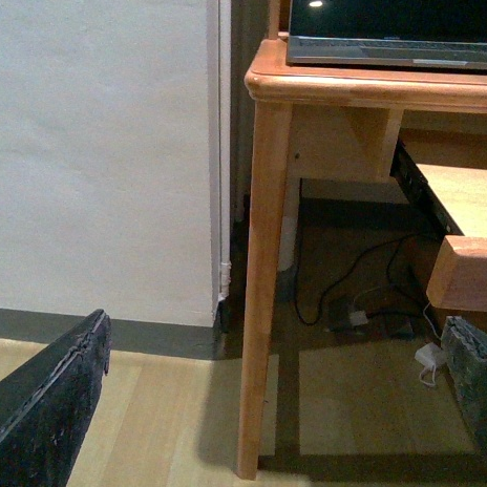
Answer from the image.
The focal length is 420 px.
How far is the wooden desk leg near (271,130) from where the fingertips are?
About 13.8 inches

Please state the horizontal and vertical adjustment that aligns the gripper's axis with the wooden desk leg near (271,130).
Right by 1.0 inches / down by 1.8 inches

